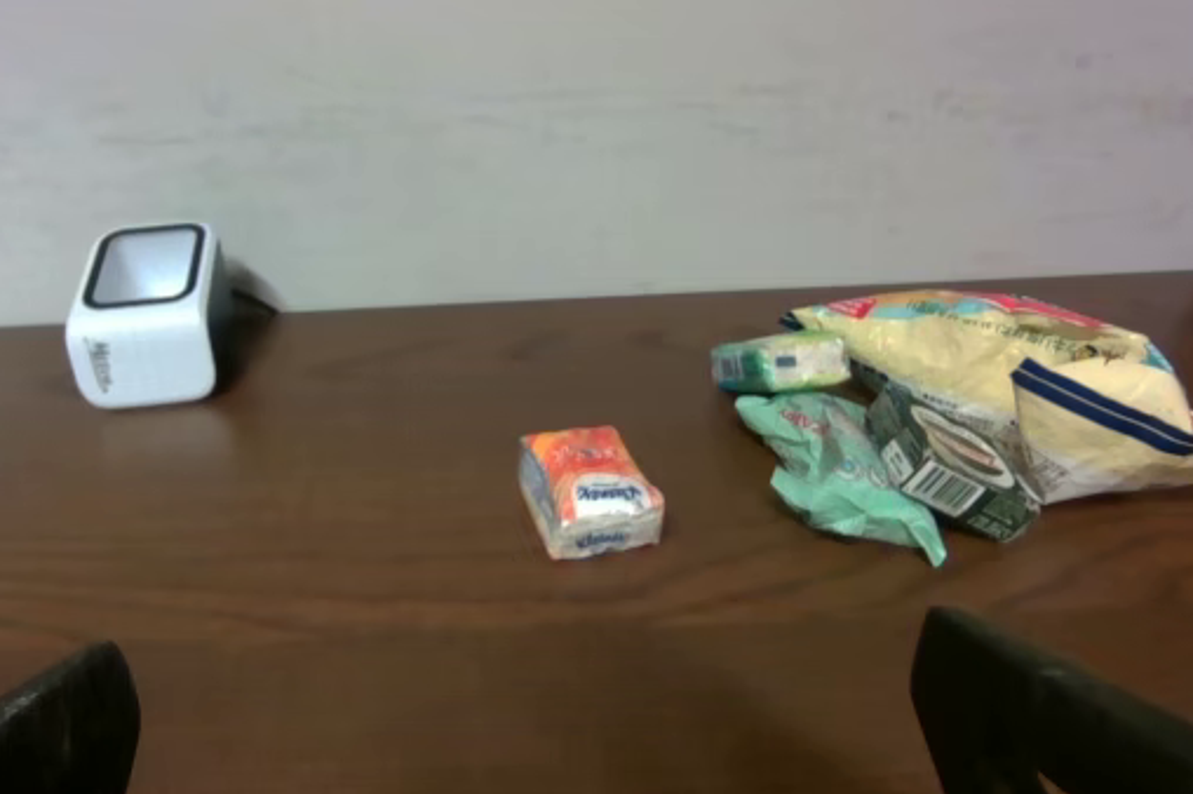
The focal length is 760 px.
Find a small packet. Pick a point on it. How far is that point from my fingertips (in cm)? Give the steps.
Where the fingertips would meet: pixel (503, 697), depth ≈ 9.5 cm
Small packet: pixel (780, 362), depth ≈ 43.6 cm
Forward = object depth - fingertip depth = 43.6 - 9.5 = 34.1 cm
Right of the fingertips ≈ 15.8 cm
Down from the fingertips ≈ -6.6 cm
Straight-line distance = √(forward² + right² + down²) = √(34.1² + 15.8² + (-6.6)²) = 38.2 cm
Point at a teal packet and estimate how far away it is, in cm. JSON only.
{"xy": [832, 482], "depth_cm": 36.1}
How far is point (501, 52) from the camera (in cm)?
52.1
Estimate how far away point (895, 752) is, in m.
0.263
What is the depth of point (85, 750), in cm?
7.9
